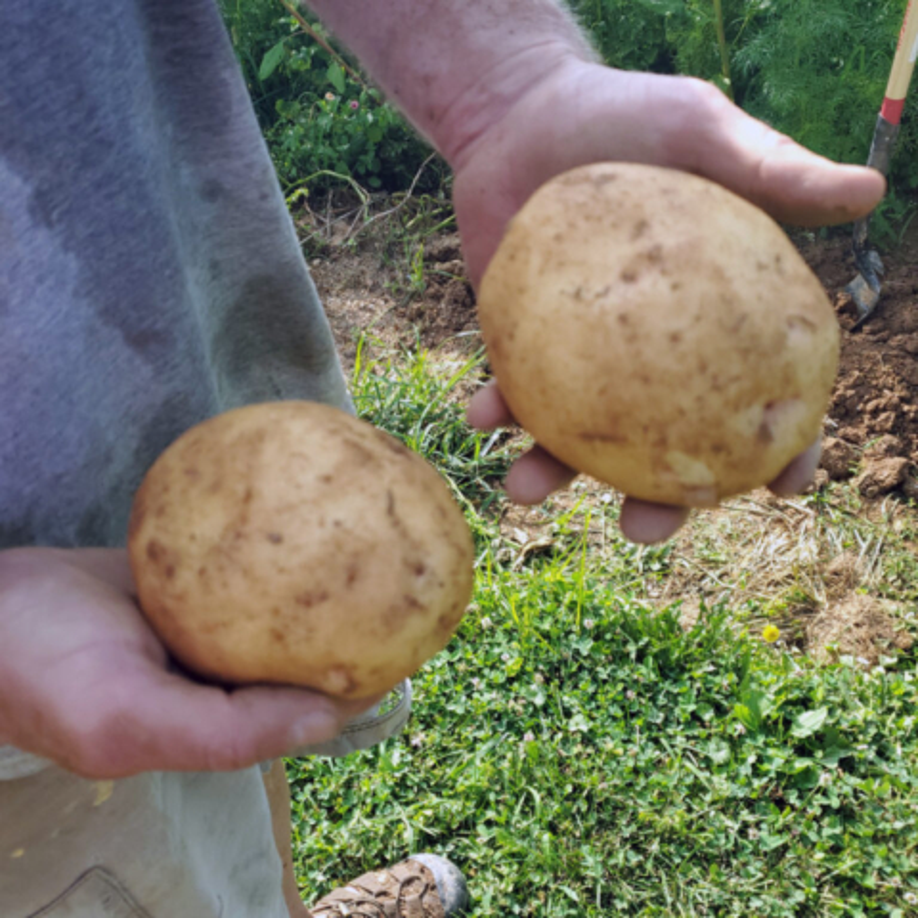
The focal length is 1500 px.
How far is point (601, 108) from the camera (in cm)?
99.7
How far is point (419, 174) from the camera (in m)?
1.957
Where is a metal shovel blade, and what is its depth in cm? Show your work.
Location: (865, 284)
Edges: (857, 327), (871, 249)
Apparent size = sqrt((871 - 857)^2 + (327 - 249)^2) = 79 px
Actual size ≈ 9.0 cm
Distance from the camera = focal length * actual size / apparent size = 1500 * 9.0 / 79 = 170.9 cm
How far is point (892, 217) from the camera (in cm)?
181.5
